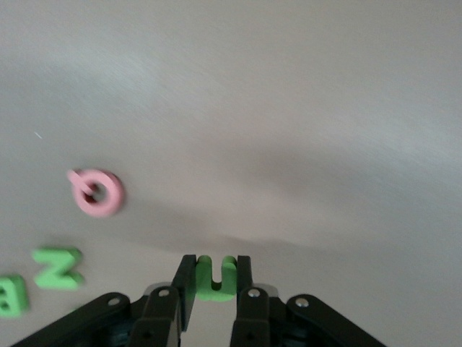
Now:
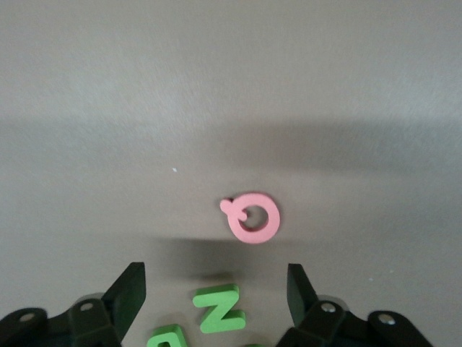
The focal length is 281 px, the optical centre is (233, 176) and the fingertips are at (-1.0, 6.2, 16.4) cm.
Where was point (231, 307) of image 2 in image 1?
[68, 268]
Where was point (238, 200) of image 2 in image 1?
[85, 173]
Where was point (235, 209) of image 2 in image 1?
[80, 181]
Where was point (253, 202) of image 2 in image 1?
[97, 179]
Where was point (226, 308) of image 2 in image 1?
[62, 268]
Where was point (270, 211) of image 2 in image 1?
[112, 191]
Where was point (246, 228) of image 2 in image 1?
[90, 201]
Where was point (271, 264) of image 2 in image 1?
[109, 237]
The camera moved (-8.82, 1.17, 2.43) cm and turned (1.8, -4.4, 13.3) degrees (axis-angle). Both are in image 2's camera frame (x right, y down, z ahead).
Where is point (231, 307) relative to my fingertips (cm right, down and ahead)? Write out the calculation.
Same point in image 1: (68, 268)
Lens distortion: small
Without the rotation = (68, 268) rotated by (-1.8, 4.4, -13.3) degrees = (119, 306)
Parallax in x = 119 - 231 = -112 px
Pixels from centre = 119 - 233 = -114 px
Depth = (focal length * move right - pixels from centre * move ahead) / parallax = (281 * (-8.82) - (-114) * 2.43) / (-112) = (-2478.42 - (-277.02)) / (-112) = -2201.4 / (-112) = 19.7 cm
Right of the camera = (x - centre x) * depth / focal length = (231 - 233) * 19.7 / 281 = -0.1 cm
Down from the camera = (y - centre y) * depth / focal length = (307 - 176) * 19.7 / 281 = 9.2 cm
From the fingertips = (right, down, depth) - fingertips = (-0.1, 9.2, 19.7) - (-1.0, 6.2, 16.4) = (0.9, 3.0, 3.3) cm
Is that point where the fingertips would close? no
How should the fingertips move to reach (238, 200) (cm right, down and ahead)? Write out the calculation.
Same point in image 1: (85, 173)
Lens distortion: small
Without the rotation = (85, 173) rotated by (-1.8, 4.4, -13.3) degrees = (115, 212)
Parallax in x = 115 - 238 = -123 px
Pixels from centre = 115 - 233 = -118 px
Depth = (focal length * move right - pixels from centre * move ahead) / parallax = (281 * (-8.82) - (-118) * 2.43) / (-123) = (-2478.42 - (-286.74)) / (-123) = -2191.68 / (-123) = 17.8 cm
Right of the camera = (x - centre x) * depth / focal length = (238 - 233) * 17.8 / 281 = 0.3 cm
Down from the camera = (y - centre y) * depth / focal length = (200 - 176) * 17.8 / 281 = 1.5 cm
From the fingertips = (right, down, depth) - fingertips = (0.3, 1.5, 17.8) - (-1.0, 6.2, 16.4) = (1.3, -4.7, 1.4) cm
Is that point where the fingertips would close? no
